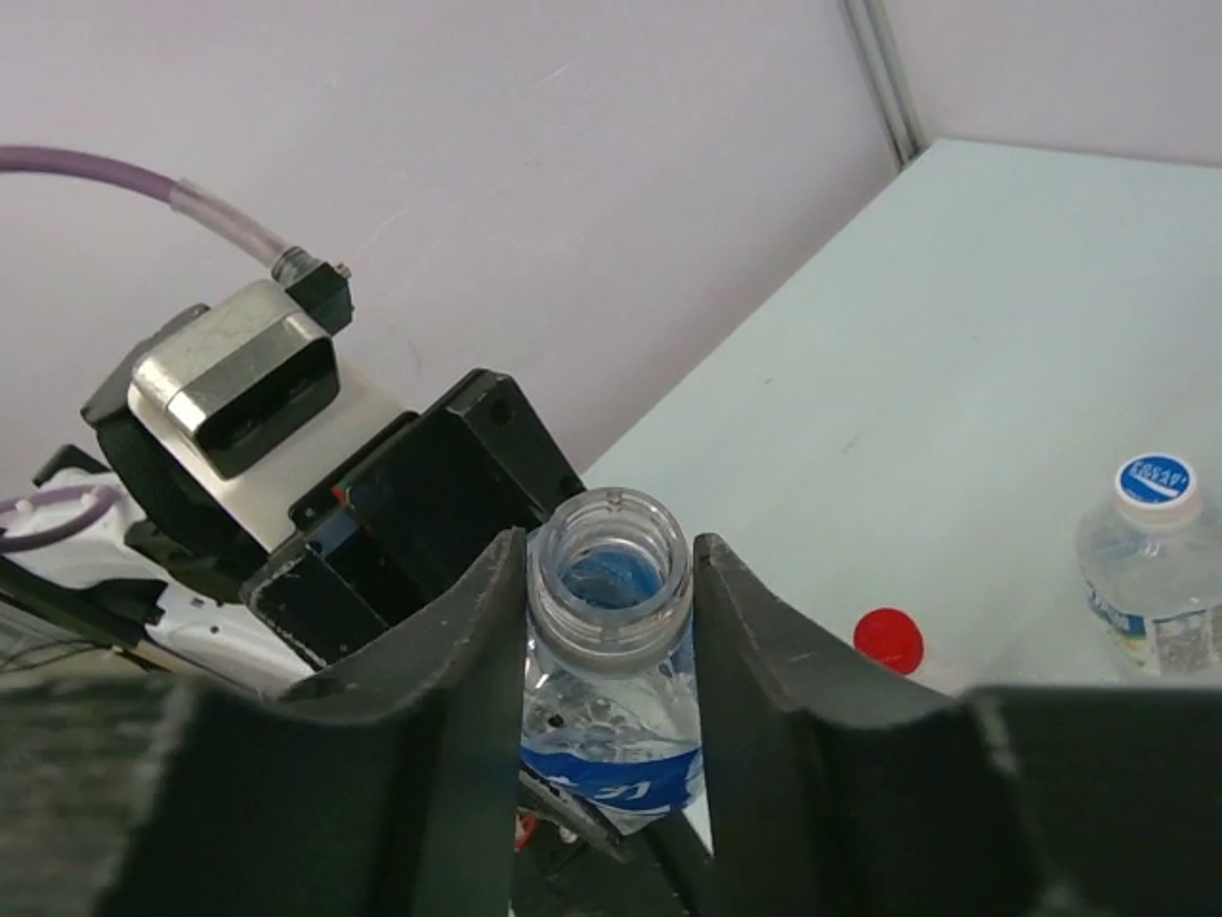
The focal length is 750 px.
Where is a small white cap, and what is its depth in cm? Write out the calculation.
Pixel: (1156, 495)
Edge pixels: (1158, 453), (1158, 530)
Apparent span = 530 - 453 = 77 px
Real span ≈ 3.3 cm
Distance from the camera = focal length × real span / apparent span = 750 × 3.3 / 77 = 32.1 cm
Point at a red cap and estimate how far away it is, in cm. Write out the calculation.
Pixel: (888, 639)
Edge pixels: (859, 621), (922, 653)
Apparent span = √((922 - 859)² + (653 - 621)²) = 71 px
Real span ≈ 3.2 cm
Distance from the camera = focal length × real span / apparent span = 750 × 3.2 / 71 = 33.8 cm
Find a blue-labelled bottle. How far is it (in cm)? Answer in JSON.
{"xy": [608, 717], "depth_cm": 15.3}
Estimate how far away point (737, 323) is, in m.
0.93
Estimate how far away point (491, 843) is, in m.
0.10
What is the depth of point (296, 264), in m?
0.19
